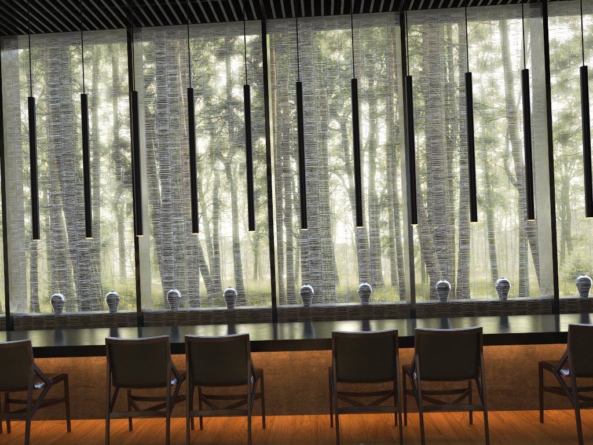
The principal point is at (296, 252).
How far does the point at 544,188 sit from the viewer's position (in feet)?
18.2

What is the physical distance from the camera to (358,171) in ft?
14.3

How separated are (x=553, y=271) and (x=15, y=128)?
20.1 ft

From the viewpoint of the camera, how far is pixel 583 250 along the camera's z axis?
546 cm

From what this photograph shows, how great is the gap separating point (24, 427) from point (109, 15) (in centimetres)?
415

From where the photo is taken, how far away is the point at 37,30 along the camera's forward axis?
5.70 meters

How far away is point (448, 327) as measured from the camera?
4363mm

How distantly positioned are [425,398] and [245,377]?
4.36 ft

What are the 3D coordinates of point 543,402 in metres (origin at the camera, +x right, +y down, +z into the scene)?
(1.89, 1.15, 3.93)

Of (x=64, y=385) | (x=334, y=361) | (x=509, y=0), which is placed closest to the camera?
(x=334, y=361)

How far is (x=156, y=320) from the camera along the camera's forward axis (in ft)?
18.8

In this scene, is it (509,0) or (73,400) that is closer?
(73,400)

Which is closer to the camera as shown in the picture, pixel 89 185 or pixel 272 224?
pixel 89 185

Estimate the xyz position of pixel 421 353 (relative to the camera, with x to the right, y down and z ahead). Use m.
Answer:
(0.87, 0.70, 3.57)

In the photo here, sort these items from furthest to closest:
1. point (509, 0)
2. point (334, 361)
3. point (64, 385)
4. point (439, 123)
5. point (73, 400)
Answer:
point (439, 123)
point (509, 0)
point (73, 400)
point (64, 385)
point (334, 361)

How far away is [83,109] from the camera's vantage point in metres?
4.48

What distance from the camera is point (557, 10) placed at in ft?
18.4

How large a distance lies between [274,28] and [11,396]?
4.51 m

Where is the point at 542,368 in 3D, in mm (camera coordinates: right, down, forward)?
(1877, 880, 3915)

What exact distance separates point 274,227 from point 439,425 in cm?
270

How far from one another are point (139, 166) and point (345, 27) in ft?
9.16

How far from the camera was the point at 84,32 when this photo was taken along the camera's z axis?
5719 millimetres
